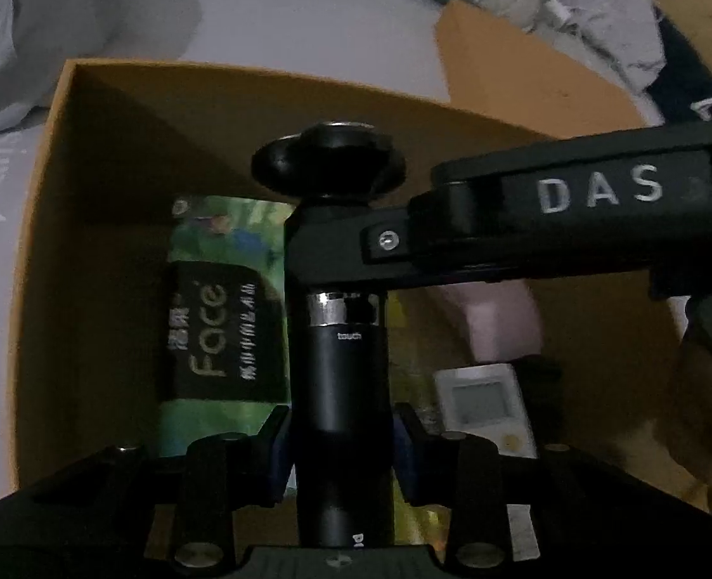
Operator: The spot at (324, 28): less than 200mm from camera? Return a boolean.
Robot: False
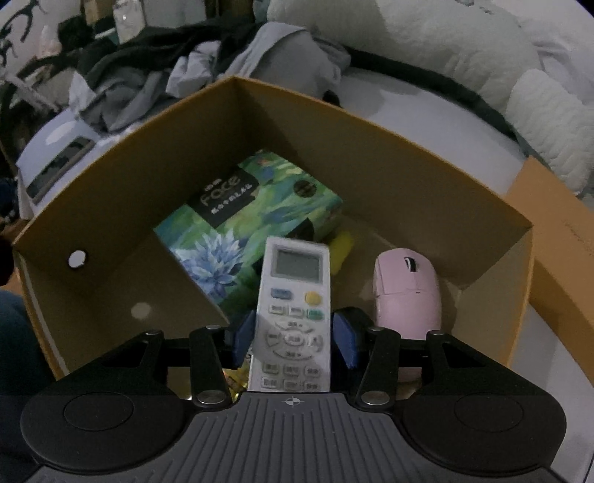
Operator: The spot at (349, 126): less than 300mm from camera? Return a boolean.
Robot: True
